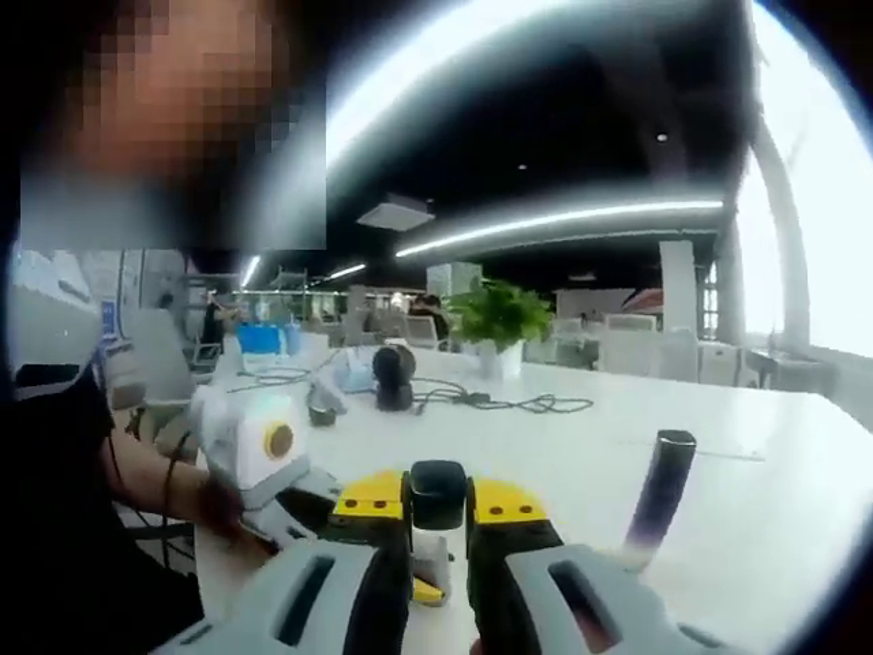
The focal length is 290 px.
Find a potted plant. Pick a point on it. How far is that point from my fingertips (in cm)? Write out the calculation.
Where the fingertips would meet: at (473, 455), depth ≈ 12.8 cm
Potted plant: at (501, 314), depth ≈ 84.2 cm
Ahead = object depth − fingertip depth = 84.2 − 12.8 = 71.4 cm
Right of the fingertips ≈ 14.0 cm
Down from the fingertips ≈ -12.2 cm
Total distance = √(ahead² + right² + down²) = √(71.4² + 14.0² + (-12.2)²) = 73.8 cm
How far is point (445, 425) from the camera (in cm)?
51.5
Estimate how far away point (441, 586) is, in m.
0.123
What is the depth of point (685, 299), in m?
3.321
